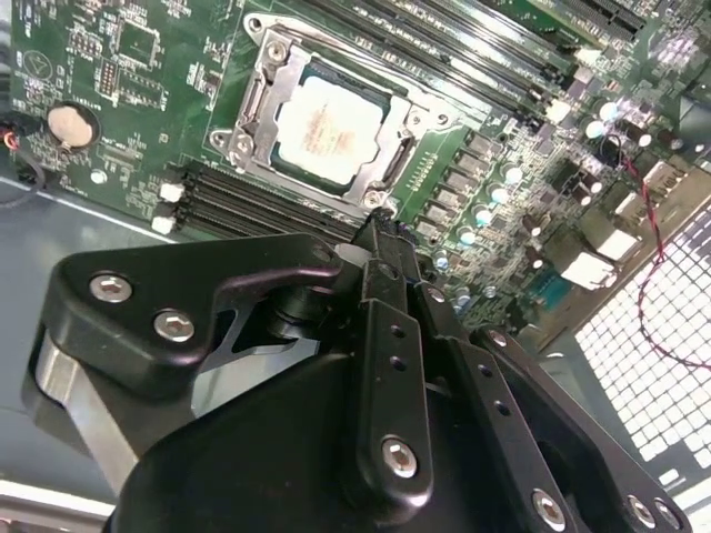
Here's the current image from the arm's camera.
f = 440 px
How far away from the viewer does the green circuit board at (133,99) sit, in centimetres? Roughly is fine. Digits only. 21
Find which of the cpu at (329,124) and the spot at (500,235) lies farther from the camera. spot at (500,235)
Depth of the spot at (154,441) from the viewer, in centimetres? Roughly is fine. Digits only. 6
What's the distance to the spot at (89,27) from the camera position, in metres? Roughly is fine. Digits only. 0.19
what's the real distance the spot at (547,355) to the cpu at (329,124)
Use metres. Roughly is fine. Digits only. 0.18
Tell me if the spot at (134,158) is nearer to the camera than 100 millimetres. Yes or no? no
